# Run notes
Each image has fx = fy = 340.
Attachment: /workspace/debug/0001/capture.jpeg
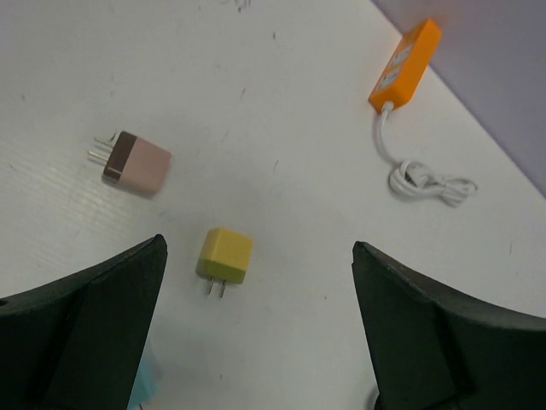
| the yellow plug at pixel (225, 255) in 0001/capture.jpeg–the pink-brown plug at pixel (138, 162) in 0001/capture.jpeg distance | 0.110 meters |
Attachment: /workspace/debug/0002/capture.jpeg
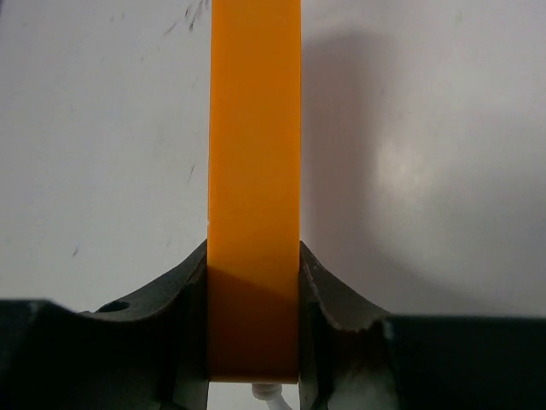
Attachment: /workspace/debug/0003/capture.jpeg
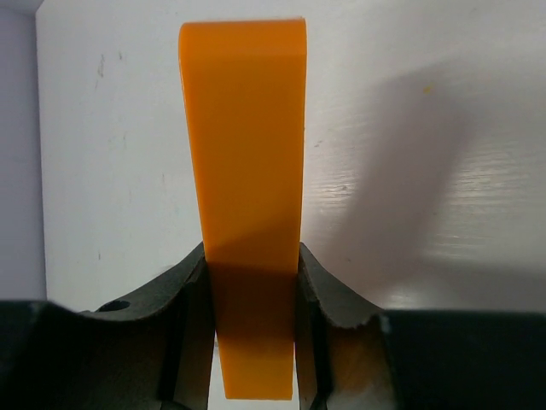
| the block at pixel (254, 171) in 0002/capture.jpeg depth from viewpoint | 0.110 meters |
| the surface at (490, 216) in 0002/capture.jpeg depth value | 0.148 meters |
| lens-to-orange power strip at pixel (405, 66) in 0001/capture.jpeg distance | 0.435 meters |
